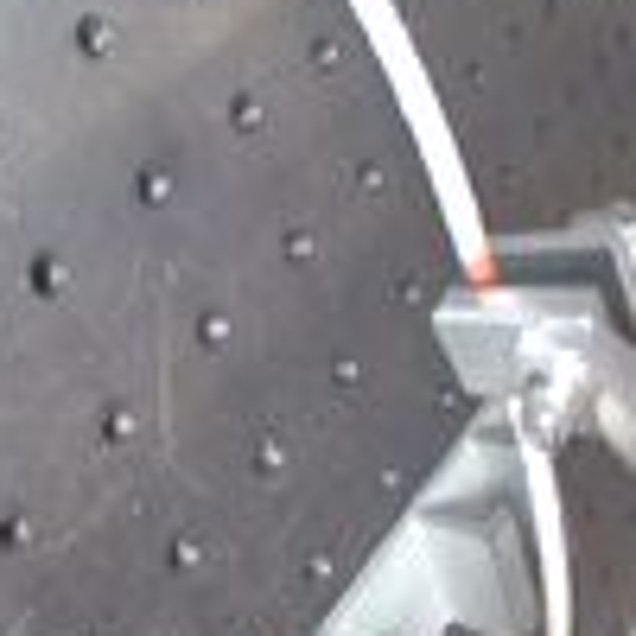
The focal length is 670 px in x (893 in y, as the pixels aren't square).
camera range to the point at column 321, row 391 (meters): 0.150
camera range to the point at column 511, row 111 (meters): 0.194
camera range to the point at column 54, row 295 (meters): 0.116
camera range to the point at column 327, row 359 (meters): 0.152
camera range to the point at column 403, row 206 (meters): 0.166
